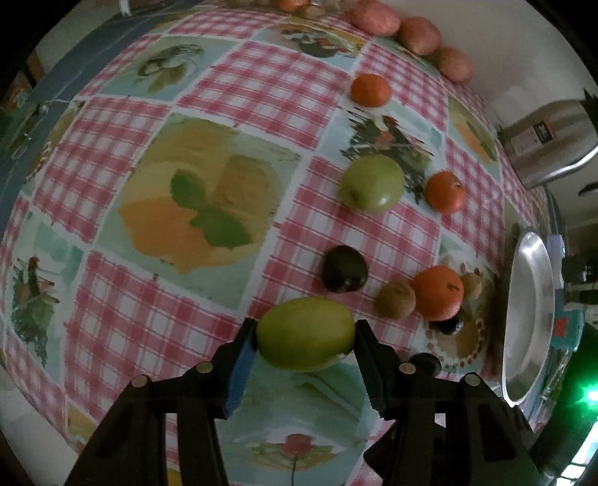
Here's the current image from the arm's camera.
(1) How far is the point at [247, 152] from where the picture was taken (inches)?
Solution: Roughly 5.6in
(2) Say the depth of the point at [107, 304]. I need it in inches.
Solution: Roughly 4.2in
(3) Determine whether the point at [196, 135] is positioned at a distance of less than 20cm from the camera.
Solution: Yes
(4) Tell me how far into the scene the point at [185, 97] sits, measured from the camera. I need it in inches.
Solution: Roughly 5.3in
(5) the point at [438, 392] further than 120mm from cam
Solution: No
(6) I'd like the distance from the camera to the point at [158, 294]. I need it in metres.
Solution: Roughly 0.118m
